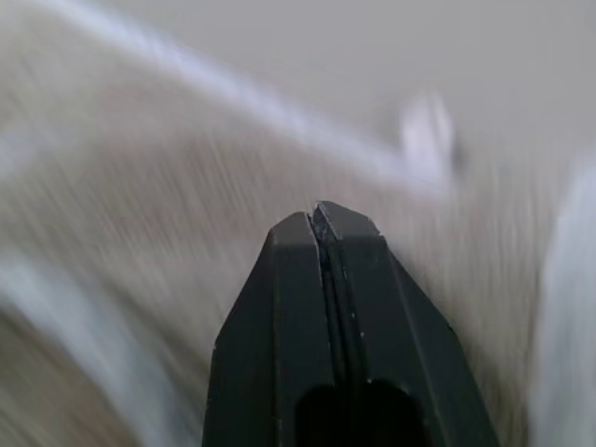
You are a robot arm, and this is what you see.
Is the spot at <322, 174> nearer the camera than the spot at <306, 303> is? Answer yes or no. no
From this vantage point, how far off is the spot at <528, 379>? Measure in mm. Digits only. 80
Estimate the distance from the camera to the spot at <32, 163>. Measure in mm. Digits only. 102
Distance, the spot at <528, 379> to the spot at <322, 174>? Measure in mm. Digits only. 53
